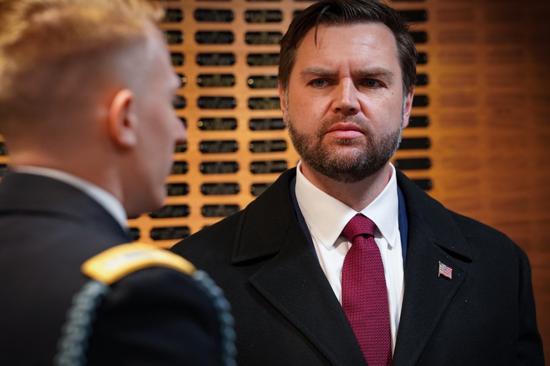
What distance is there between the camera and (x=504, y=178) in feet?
11.9

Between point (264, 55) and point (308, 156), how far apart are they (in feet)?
5.35

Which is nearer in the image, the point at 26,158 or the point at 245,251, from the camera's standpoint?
the point at 26,158

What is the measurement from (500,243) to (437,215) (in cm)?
23

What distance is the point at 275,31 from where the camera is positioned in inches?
138

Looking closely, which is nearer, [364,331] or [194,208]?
[364,331]

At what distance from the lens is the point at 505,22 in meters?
3.64

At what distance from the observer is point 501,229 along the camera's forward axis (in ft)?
11.8

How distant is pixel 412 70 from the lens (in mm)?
2263

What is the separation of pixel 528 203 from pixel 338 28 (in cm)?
209

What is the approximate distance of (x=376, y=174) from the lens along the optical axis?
205 cm

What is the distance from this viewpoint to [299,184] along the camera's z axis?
2074 millimetres

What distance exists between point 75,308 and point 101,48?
369 millimetres

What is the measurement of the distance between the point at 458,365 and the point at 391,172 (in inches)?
26.1

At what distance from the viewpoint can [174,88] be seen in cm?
106

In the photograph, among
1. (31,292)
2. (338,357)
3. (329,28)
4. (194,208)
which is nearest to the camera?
(31,292)

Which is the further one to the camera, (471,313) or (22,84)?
(471,313)

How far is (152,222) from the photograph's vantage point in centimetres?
343

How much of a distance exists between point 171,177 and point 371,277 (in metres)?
1.81

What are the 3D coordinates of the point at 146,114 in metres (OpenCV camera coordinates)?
(-0.19, -0.10, 0.98)

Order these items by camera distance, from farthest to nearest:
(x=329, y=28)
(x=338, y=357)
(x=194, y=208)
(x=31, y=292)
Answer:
(x=194, y=208)
(x=329, y=28)
(x=338, y=357)
(x=31, y=292)

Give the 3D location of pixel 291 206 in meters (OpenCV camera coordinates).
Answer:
(0.05, 0.07, 2.02)

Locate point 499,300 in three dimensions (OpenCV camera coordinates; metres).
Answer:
(0.69, 0.36, 1.99)
